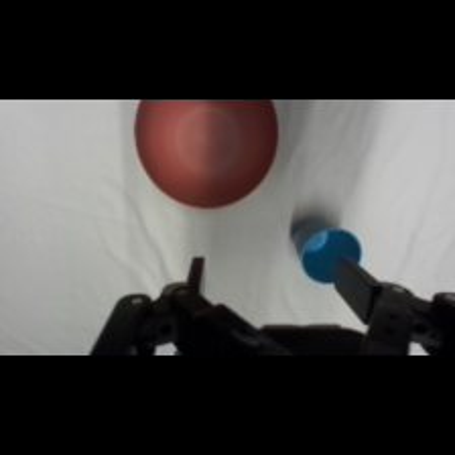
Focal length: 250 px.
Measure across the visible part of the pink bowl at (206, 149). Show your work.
True span ≈ 17.3 cm
Edges: (139, 154), (273, 154)
Span in pixels = 273 − 139 = 134 px
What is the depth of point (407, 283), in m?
0.430
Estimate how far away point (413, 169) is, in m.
0.374
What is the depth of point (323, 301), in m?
0.440
